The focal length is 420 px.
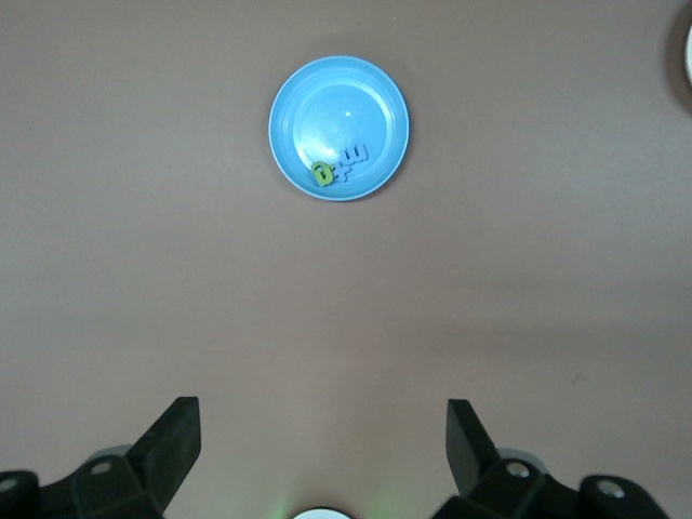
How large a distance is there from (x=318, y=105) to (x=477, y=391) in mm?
498

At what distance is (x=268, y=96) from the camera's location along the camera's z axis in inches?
24.21

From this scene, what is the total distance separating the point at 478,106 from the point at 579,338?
0.378 meters

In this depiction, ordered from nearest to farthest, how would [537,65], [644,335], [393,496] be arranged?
1. [537,65]
2. [644,335]
3. [393,496]

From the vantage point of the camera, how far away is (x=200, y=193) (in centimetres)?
64.1

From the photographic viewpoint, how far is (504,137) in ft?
1.970

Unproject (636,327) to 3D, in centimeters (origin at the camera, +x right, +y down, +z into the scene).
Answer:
(43.0, 9.4, 62.3)

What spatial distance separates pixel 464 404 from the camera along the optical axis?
5.67 inches

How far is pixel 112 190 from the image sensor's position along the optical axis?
2.131ft

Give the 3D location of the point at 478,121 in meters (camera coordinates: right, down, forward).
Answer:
(0.185, -0.205, 0.600)

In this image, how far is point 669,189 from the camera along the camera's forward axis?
594mm

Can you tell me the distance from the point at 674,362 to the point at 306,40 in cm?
72.6

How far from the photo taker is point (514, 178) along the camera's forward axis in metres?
0.607

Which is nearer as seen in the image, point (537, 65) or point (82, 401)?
point (537, 65)

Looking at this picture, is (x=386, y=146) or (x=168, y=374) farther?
(x=168, y=374)

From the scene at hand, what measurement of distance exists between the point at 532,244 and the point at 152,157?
58.8 centimetres

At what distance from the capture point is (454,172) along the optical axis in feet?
2.005

